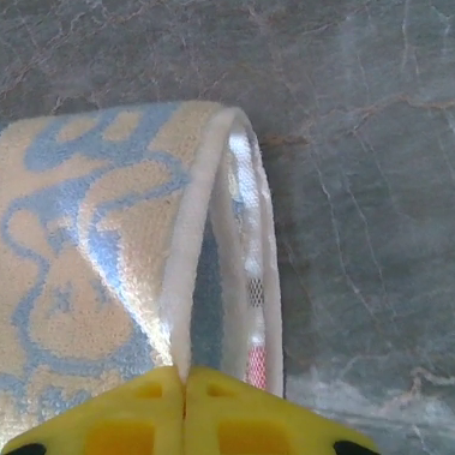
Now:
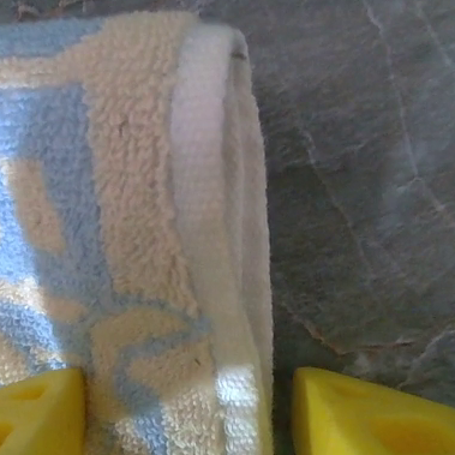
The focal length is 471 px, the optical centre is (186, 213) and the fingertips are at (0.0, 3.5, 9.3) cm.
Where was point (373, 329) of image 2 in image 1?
[320, 353]
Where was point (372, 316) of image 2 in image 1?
[319, 345]
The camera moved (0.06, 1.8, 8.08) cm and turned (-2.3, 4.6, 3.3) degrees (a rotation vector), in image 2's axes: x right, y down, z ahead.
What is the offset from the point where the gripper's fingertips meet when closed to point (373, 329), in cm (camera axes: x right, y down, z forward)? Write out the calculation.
In image 1: (320, 353)
Lens distortion: small
Corrected for the turn = (320, 353) rotated by (2.3, -4.6, -3.3) degrees = (286, 324)
Parallax in x = 286 − 373 = -87 px
Pixels from centre = 286 − 186 = 100 px
Depth = (focal length × move right − pixels from centre × move ahead) ÷ parallax = (471 × 0.06 − 100 × 8.08) ÷ (-87) = (28.26 − 808) ÷ (-87) = -779.74 ÷ (-87) = 9.0 cm
Right of the camera = (x − centre x) × depth ÷ focal length = (373 − 186) × 9.0 ÷ 471 = 3.6 cm
Down from the camera = (y − centre y) × depth ÷ focal length = (329 − 213) × 9.0 ÷ 471 = 2.2 cm
From the fingertips = (right, down, depth) − fingertips = (3.6, 2.2, 9.0) − (0.0, 3.5, 9.3) = (3.6, -1.3, -0.3) cm
Between the fingers? maybe
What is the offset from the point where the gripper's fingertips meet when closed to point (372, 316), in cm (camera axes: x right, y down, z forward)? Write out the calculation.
In image 1: (319, 345)
Lens distortion: small
Corrected for the turn = (319, 345) rotated by (2.3, -4.6, -3.3) degrees = (284, 316)
Parallax in x = 284 − 372 = -88 px
Pixels from centre = 284 − 186 = 98 px
Depth = (focal length × move right − pixels from centre × move ahead) ÷ parallax = (471 × 0.06 − 98 × 8.08) ÷ (-88) = (28.26 − 791.84) ÷ (-88) = -763.58 ÷ (-88) = 8.7 cm
Right of the camera = (x − centre x) × depth ÷ focal length = (372 − 186) × 8.7 ÷ 471 = 3.4 cm
Down from the camera = (y − centre y) × depth ÷ focal length = (316 − 213) × 8.7 ÷ 471 = 1.9 cm
From the fingertips = (right, down, depth) − fingertips = (3.4, 1.9, 8.7) − (0.0, 3.5, 9.3) = (3.4, -1.6, -0.6) cm
Between the fingers? maybe
